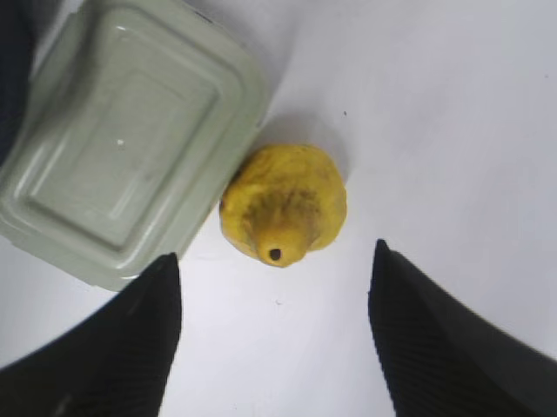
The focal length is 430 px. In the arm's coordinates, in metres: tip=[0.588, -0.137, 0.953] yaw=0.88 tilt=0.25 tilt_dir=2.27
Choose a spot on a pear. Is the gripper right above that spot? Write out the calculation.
Pear: at (283, 203)
Spot straight below the gripper: (265, 215)
Error right in the picture ≈ 0.010 m
Error up in the picture ≈ 0.004 m
Picture right, in the arm's axes = (cos(yaw), sin(yaw)) = (cos(0.88), sin(0.88)) = (0.637, 0.771)
Picture up, in the arm's axes = (-sin(yaw), cos(yaw)) = (-0.771, 0.637)
Move = error right · picture right + error up · picture up = 0.010 · (0.637, 0.771) + 0.004 · (-0.771, 0.637) = (0.003, 0.010) m
Goal = tip + move = (0.588, -0.137) + (0.003, 0.010) = (0.591, -0.127) m
Length of the move = √(0.003² + 0.010²) = 0.010 m
Lined up (within 0.02 m)? 0.010 < 0.02, so yes
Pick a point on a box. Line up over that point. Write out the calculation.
Box: at (122, 147)
Spot straight below the gripper: (265, 215)
Error right in the picture ≈ -0.070 m
Error up in the picture ≈ 0.031 m
Picture right, in the arm's axes = (cos(yaw), sin(yaw)) = (cos(0.88), sin(0.88)) = (0.637, 0.771)
Picture up, in the arm's axes = (-sin(yaw), cos(yaw)) = (-0.771, 0.637)
Move = error right · picture right + error up · picture up = -0.070 · (0.637, 0.771) + 0.031 · (-0.771, 0.637) = (-0.068, -0.034) m
Goal = tip + move = (0.588, -0.137) + (-0.068, -0.034) = (0.520, -0.171) m
Length of the move = √((-0.068)² + (-0.034)²) = 0.076 m
Already lined up (within 0.02 m)? 0.076 ≥ 0.02, so no
